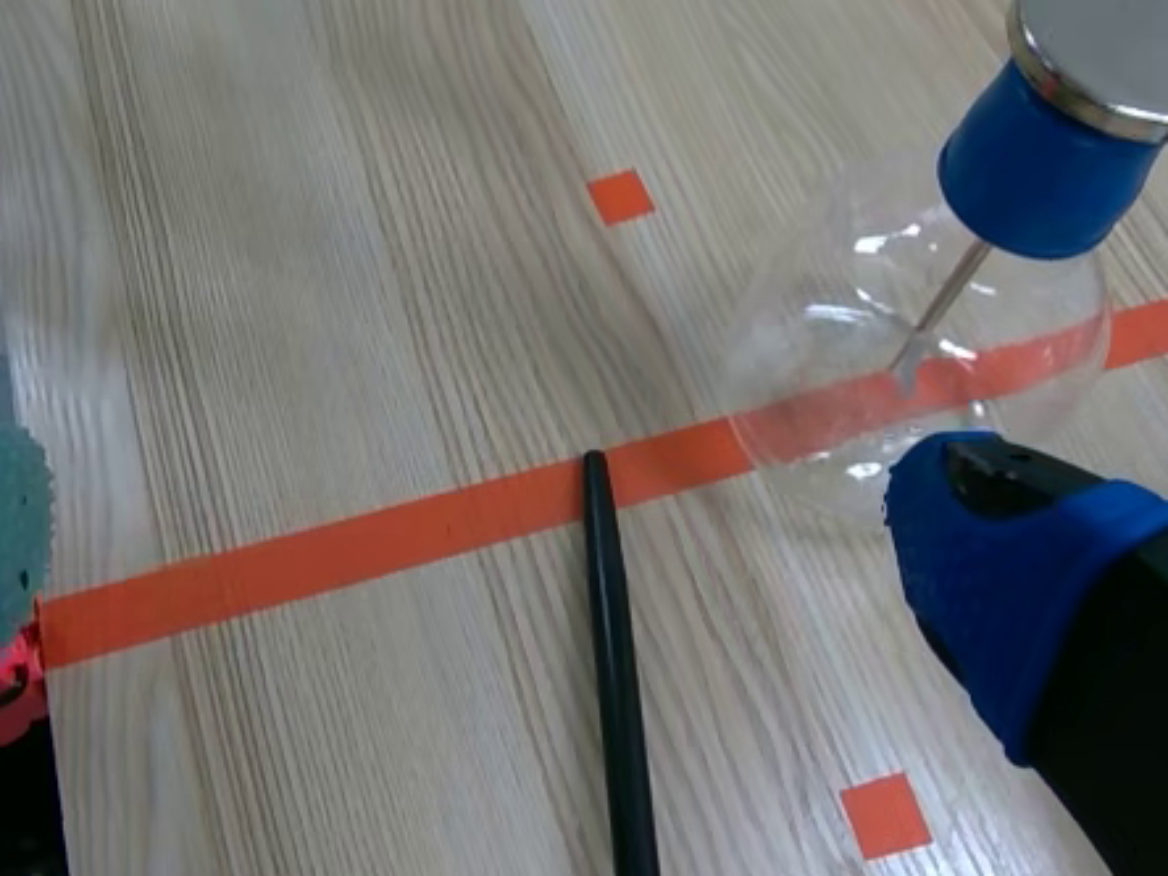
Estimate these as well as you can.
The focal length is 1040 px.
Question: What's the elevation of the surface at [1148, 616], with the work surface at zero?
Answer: about 21.4cm

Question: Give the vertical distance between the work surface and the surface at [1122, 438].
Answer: about 0.0cm

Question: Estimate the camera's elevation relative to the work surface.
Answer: about 28.7cm

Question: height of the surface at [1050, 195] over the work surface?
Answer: about 12.7cm

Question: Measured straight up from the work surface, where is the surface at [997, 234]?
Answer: about 11.3cm

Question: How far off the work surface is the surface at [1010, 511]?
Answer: about 20.2cm

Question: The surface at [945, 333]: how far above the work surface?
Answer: about 8.4cm

